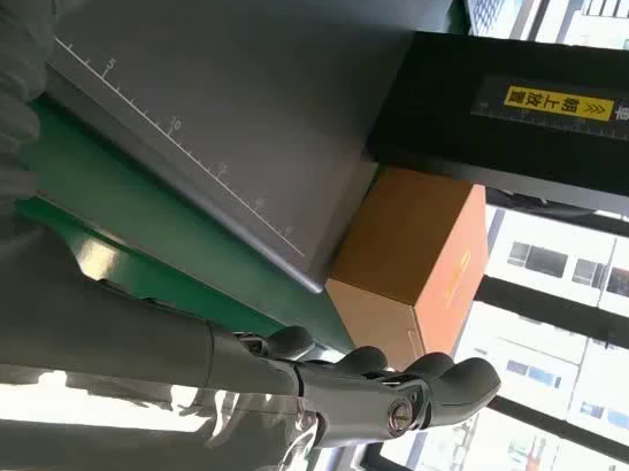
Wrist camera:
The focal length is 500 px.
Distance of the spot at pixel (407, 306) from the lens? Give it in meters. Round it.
About 0.50 m from the camera.

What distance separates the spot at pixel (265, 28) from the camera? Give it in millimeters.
It's about 336 mm away.

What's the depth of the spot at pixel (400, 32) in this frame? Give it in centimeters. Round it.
Estimated at 50 cm.

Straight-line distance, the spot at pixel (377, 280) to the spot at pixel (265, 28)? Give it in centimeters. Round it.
It's about 28 cm.

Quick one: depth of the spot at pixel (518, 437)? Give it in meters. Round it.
It's 2.90 m away.

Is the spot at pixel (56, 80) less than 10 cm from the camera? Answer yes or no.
no

